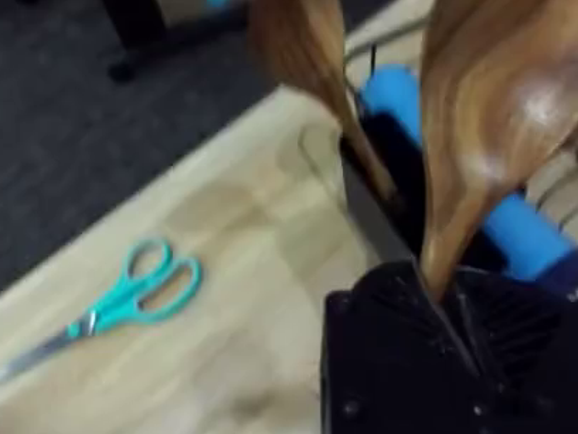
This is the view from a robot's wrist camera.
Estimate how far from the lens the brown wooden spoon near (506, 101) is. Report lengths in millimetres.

Approx. 176 millimetres.

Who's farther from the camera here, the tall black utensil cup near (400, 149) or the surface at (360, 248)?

The surface at (360, 248).

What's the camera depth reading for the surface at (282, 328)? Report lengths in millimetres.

Approx. 463 millimetres.

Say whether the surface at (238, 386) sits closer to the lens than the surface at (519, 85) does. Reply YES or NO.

NO.

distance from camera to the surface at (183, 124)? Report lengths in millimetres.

Approx. 1706 millimetres.

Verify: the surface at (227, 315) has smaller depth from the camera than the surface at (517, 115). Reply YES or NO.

NO.

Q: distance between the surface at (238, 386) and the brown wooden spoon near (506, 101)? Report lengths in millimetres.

Approx. 344 millimetres.

